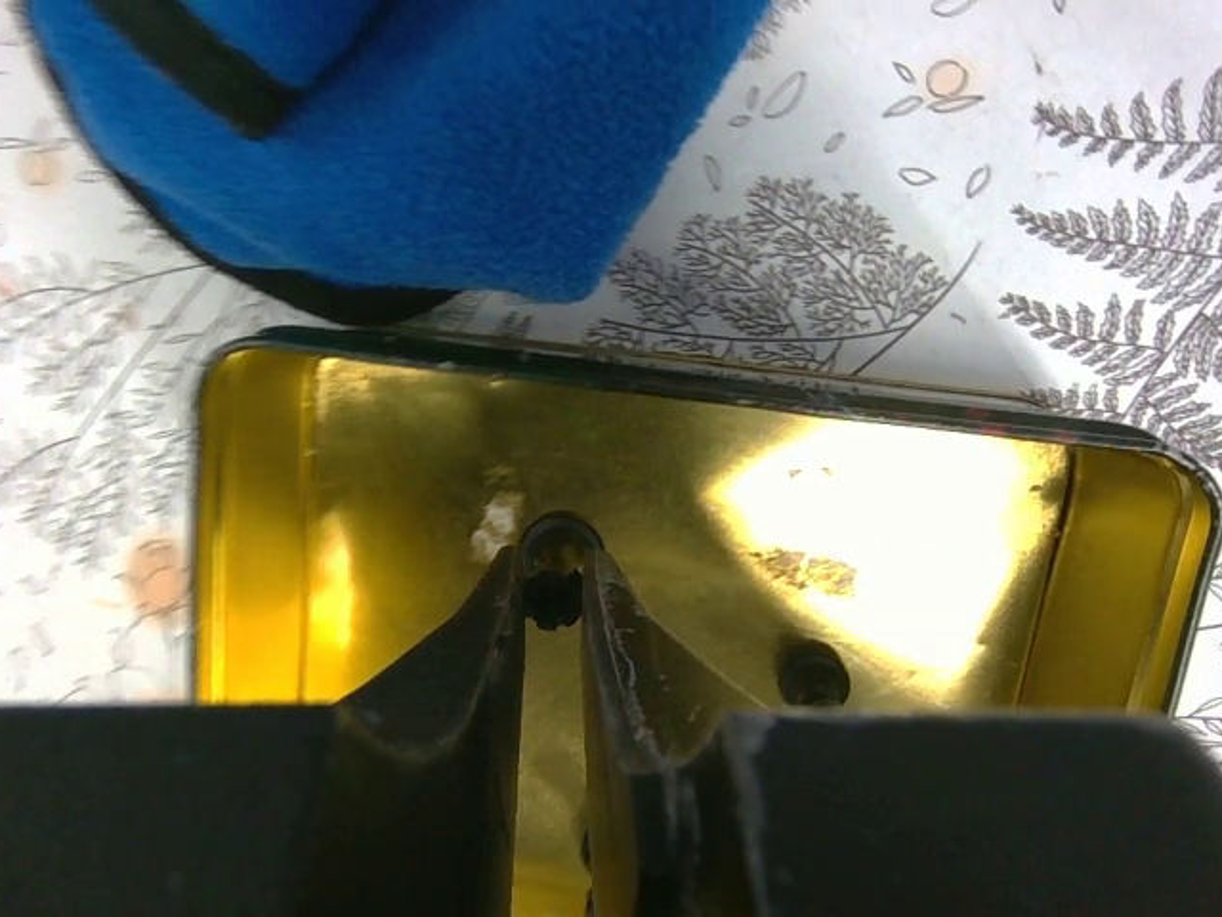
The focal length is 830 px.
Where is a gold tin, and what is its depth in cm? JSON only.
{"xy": [961, 533], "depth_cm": 17.9}
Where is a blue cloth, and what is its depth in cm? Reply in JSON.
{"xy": [455, 170], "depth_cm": 10.4}
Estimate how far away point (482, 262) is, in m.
0.112
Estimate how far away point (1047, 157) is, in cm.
16.7
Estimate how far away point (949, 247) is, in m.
0.173
